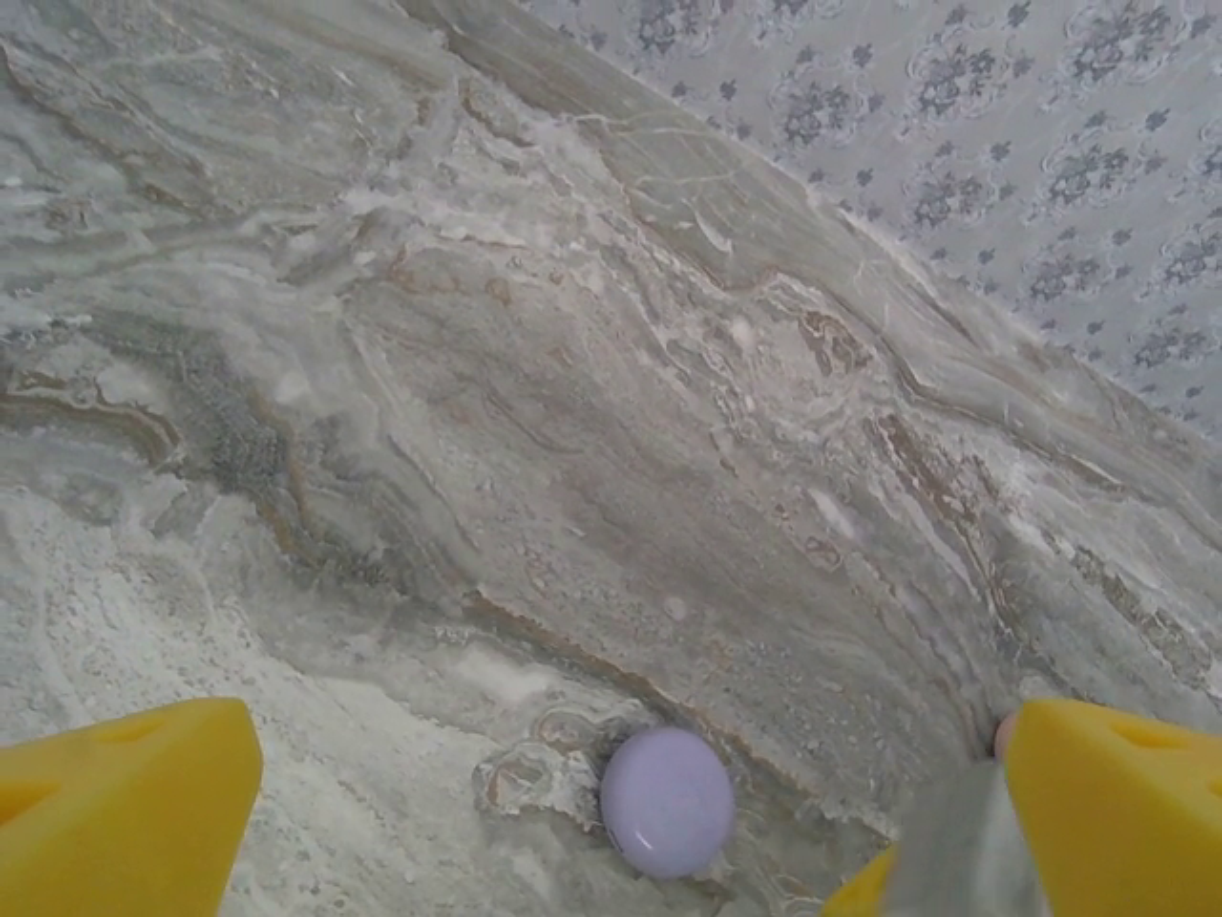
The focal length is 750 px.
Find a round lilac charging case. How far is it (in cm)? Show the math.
Pixel: (667, 799)
Edge pixels: (600, 802), (736, 802)
Size in pixels = 736 - 600 = 136 px
Actual size ≈ 5.0 cm
Distance = focal length * actual size / size in pixels = 750 * 5.0 / 136 = 27.6 cm
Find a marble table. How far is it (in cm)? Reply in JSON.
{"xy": [575, 383], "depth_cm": 35.1}
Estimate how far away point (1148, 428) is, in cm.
58.6
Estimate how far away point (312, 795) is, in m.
0.23
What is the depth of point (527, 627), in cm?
28.6
